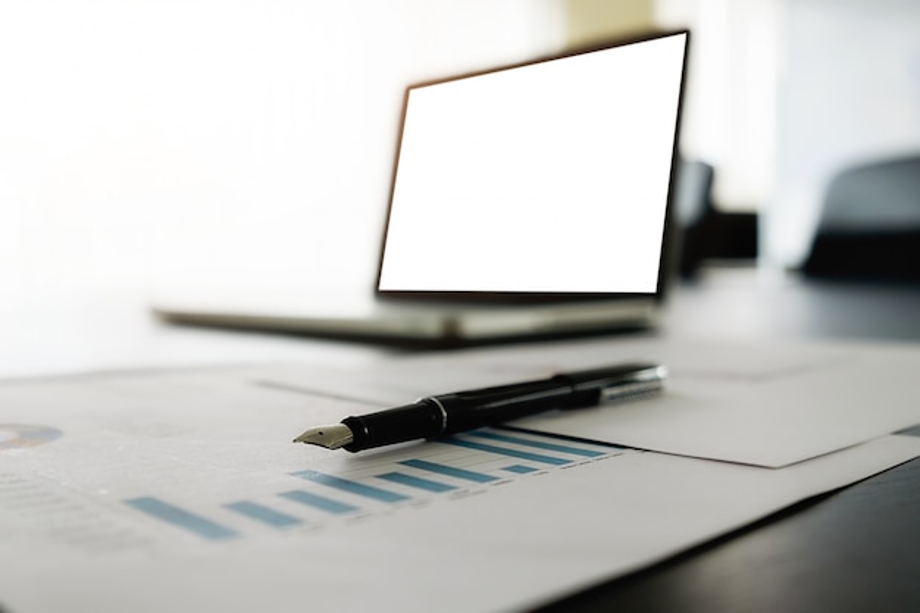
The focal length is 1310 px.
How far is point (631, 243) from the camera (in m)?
0.903
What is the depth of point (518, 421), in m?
1.032
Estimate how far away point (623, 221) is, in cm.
91.1
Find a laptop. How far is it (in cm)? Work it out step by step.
Position in the image: (513, 208)
Endpoints: (165, 318), (681, 102)
Size in the image = √((681 - 165)² + (318 - 102)²) = 559 px
Real size ≈ 42.0 cm
Depth = focal length × real size / size in the image = 1310 × 42.0 / 559 = 98.4 cm
